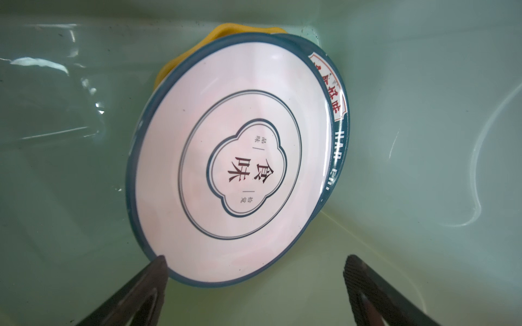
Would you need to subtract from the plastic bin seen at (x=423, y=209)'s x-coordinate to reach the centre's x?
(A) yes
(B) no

A

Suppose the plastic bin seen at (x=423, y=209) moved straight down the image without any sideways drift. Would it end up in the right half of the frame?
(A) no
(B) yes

B

